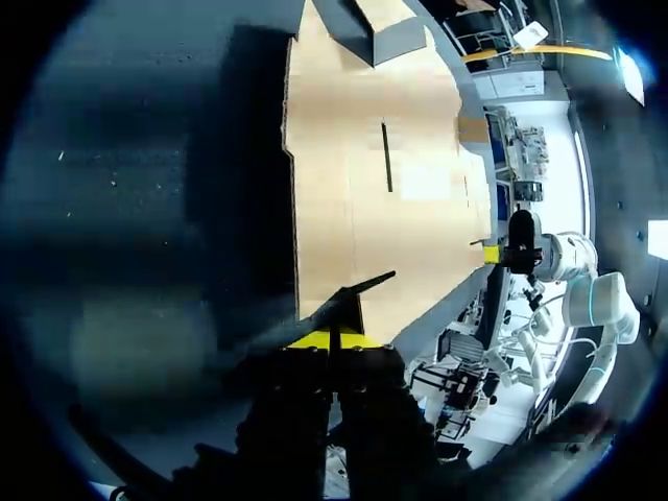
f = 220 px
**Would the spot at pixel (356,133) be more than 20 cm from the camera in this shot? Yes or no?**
no

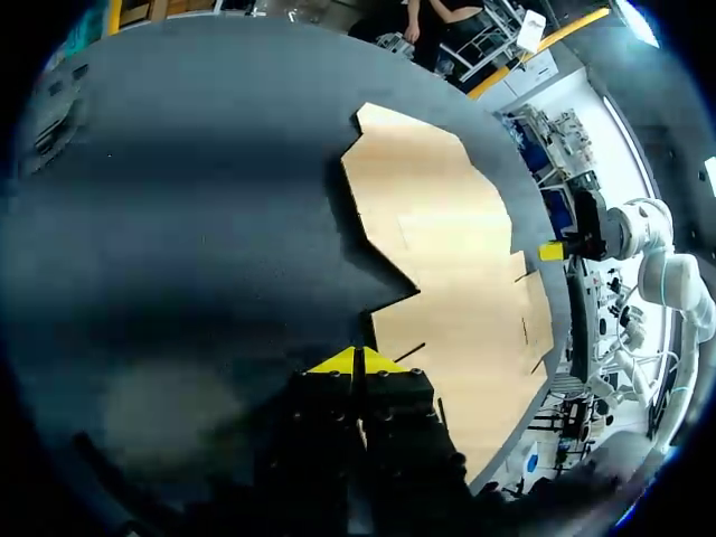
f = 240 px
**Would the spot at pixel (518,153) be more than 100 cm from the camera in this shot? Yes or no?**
no

